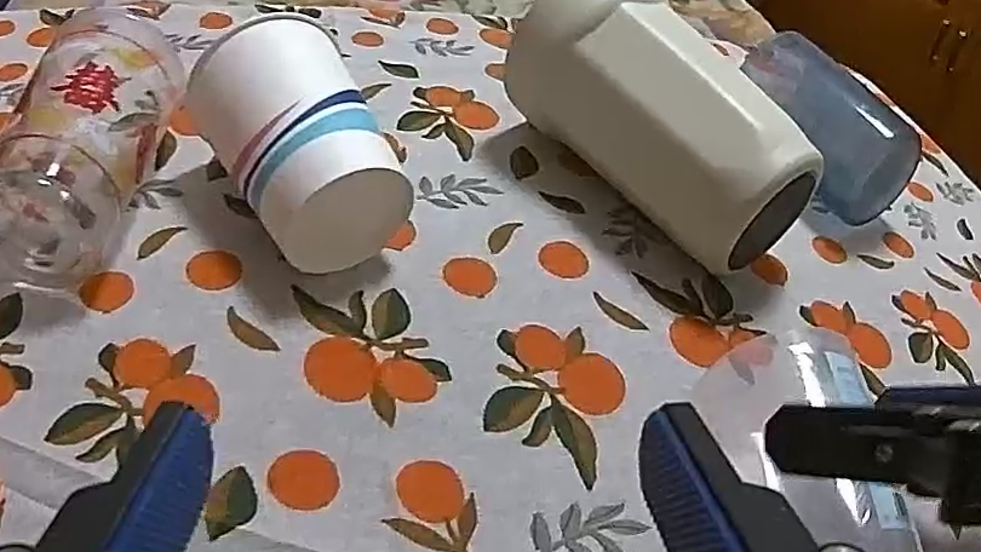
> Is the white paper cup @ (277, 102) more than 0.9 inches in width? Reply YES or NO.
YES
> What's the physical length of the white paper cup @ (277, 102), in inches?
4.0
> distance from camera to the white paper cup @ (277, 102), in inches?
10.2
